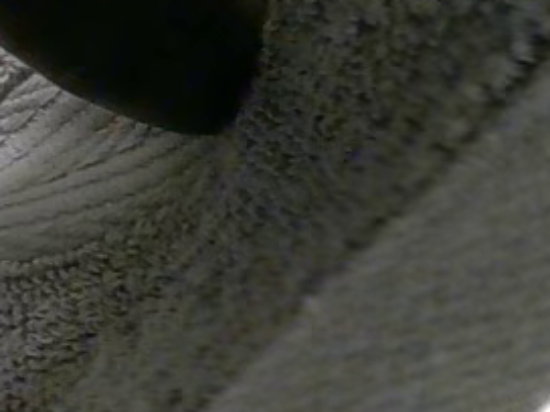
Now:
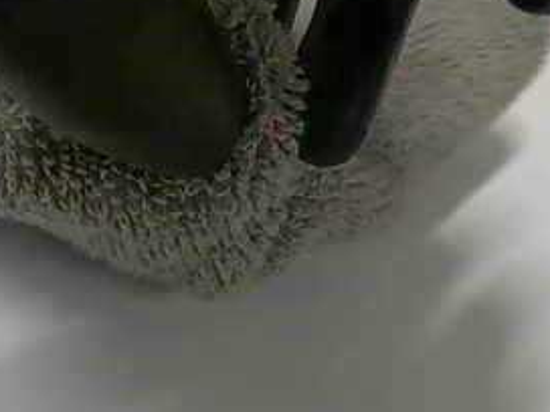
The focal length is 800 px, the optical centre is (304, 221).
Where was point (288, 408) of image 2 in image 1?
out of view
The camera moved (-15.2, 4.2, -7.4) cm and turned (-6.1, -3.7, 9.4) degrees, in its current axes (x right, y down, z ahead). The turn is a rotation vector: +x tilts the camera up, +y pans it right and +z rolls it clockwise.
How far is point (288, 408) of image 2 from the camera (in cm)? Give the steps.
Match in image 1: out of view, so can't triangulate
Estimated depth ≈ 24.4 cm
